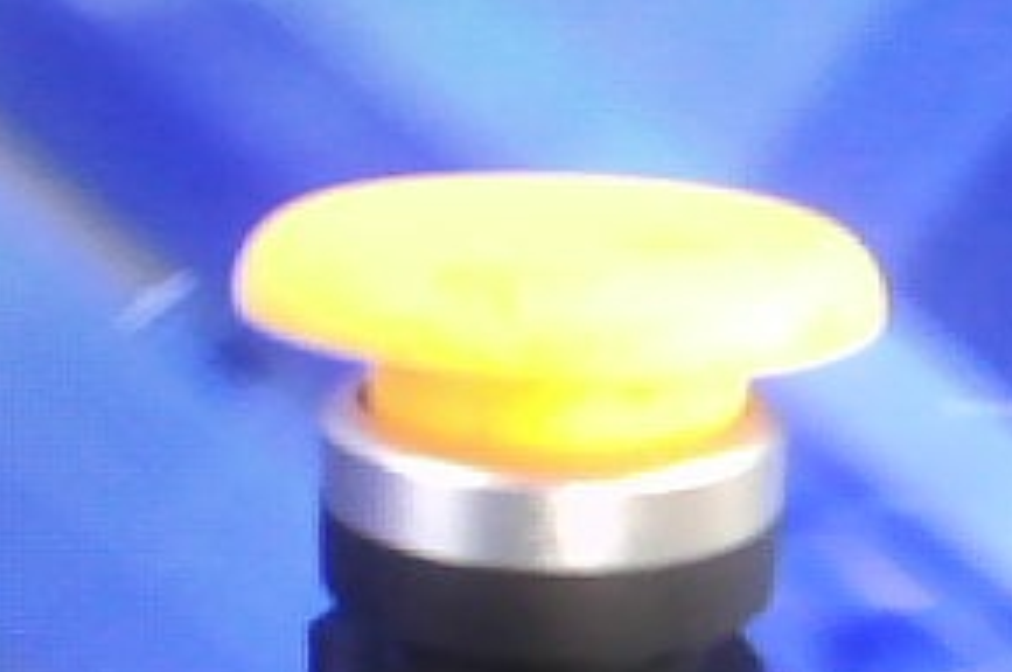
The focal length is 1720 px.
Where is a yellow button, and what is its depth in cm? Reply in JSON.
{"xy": [548, 323], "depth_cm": 9.8}
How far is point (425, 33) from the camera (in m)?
0.161
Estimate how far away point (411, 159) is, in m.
0.169
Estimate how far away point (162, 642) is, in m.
0.288
